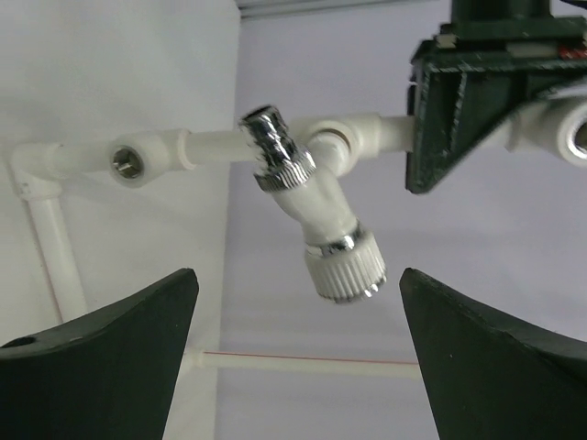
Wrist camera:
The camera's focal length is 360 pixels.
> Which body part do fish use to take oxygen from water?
Their gills
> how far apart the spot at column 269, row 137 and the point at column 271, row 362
~504 millimeters
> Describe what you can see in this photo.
A robot's dark gripper fingers frame a white and chrome fitting with ridged collars, in front of a white pipe that runs across the view. A black clamp-like part is at the upper right, and more white piping can be seen at the left and lower down. The background is plain and pale grey.
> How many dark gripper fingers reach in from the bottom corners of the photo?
There are two dark gripper fingers, one in each bottom corner.
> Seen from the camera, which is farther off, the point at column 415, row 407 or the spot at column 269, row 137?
the spot at column 269, row 137
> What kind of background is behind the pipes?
The pipes are in front of plain, pale grey surfaces.
